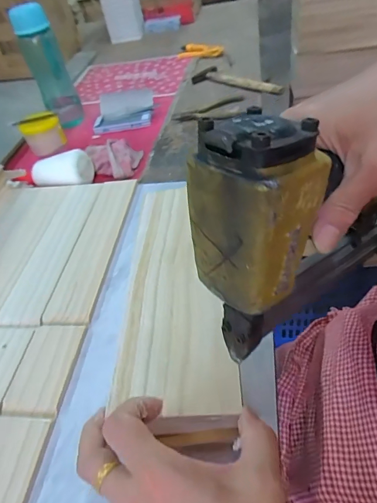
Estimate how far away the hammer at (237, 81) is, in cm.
84.0
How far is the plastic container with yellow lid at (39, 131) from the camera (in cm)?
76.1
